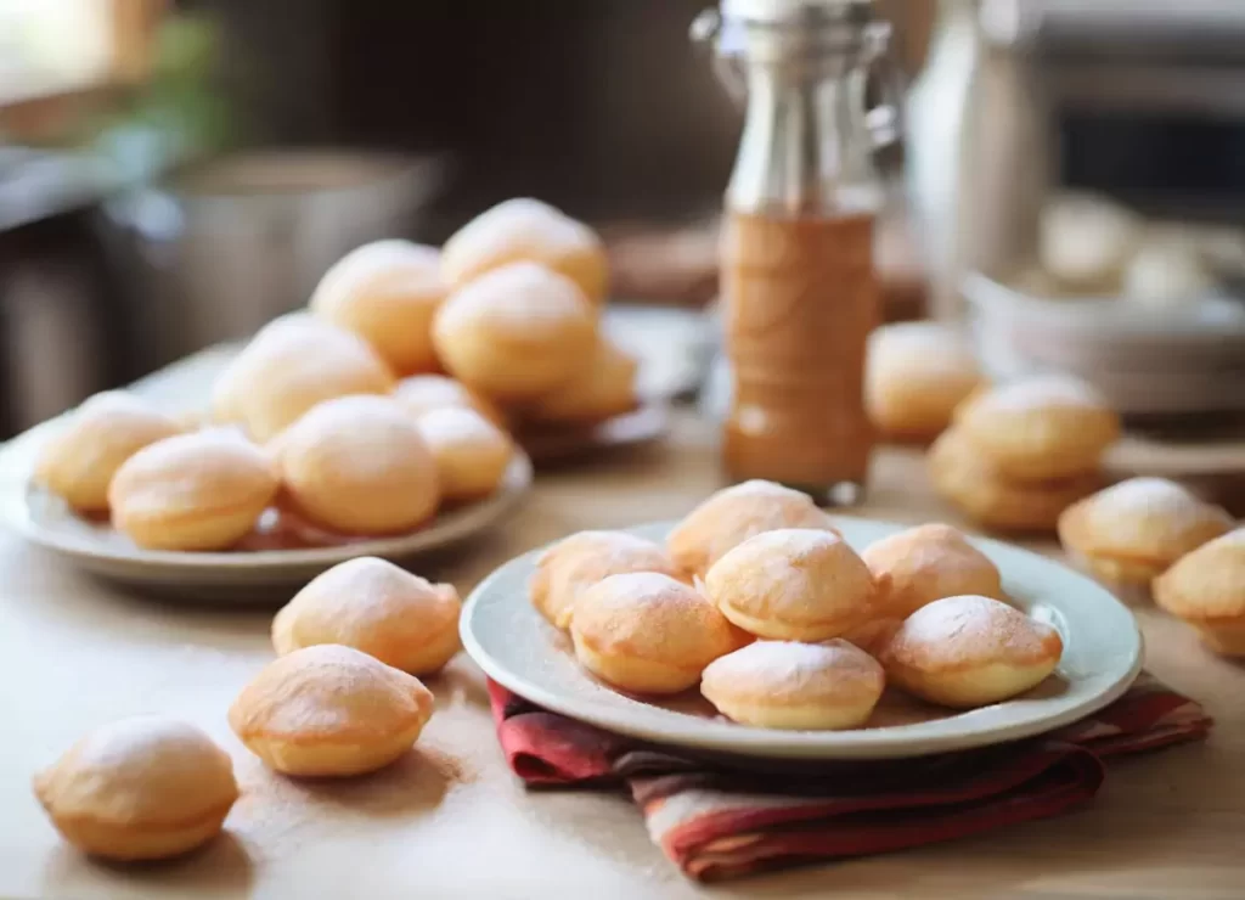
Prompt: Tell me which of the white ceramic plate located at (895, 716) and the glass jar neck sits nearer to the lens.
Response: white ceramic plate

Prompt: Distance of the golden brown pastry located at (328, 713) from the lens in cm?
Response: 74

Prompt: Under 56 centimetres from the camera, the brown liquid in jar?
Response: no

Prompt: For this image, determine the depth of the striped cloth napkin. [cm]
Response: 73

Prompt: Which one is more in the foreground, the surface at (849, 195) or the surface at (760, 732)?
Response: surface at (760, 732)

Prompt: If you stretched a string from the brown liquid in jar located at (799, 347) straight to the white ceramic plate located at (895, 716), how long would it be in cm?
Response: 30

